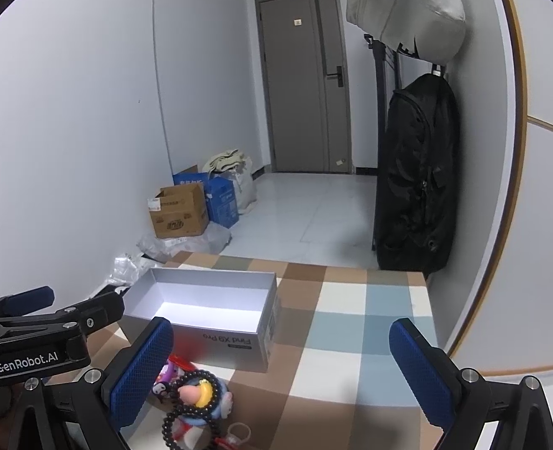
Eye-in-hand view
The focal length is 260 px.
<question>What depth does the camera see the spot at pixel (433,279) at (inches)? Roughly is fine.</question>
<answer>approximately 22 inches</answer>
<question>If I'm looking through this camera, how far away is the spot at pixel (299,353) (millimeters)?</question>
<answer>approximately 251 millimeters</answer>
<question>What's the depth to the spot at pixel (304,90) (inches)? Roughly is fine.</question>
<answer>approximately 89 inches</answer>
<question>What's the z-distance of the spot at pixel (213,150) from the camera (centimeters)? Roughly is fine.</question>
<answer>approximately 181 centimeters</answer>
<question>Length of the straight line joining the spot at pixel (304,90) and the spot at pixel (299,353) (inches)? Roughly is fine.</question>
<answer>approximately 97 inches</answer>
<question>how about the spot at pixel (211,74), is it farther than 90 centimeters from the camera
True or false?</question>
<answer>true</answer>
